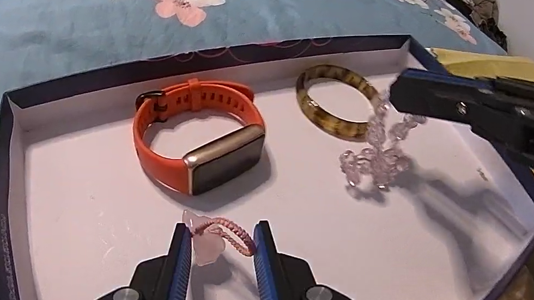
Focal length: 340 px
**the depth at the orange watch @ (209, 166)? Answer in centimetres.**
14.7 cm

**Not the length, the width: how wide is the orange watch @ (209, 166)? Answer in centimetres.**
6.5 cm

